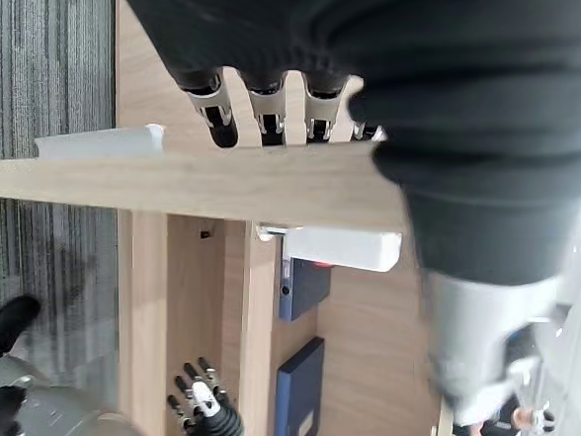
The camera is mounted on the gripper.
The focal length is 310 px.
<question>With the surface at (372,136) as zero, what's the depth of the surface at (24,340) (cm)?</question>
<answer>approximately 51.4 centimetres</answer>
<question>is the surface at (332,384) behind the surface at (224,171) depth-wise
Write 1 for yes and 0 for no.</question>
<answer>1</answer>
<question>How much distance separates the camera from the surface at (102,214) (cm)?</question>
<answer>approximately 79.0 centimetres</answer>
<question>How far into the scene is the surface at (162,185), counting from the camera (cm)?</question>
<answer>approximately 14.7 centimetres</answer>
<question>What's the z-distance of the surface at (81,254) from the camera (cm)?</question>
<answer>approximately 75.0 centimetres</answer>
